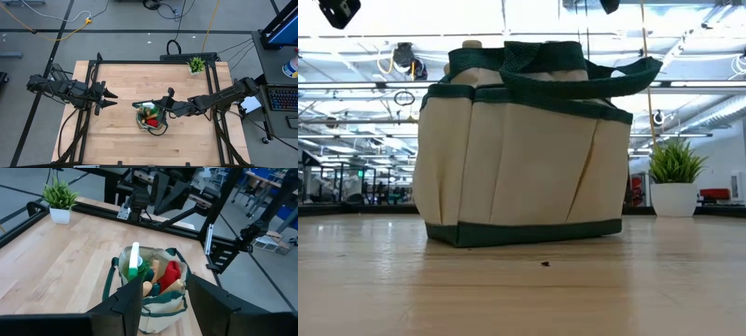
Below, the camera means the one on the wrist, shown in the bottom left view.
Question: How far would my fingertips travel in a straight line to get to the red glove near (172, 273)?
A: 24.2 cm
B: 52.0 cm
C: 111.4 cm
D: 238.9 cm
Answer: A

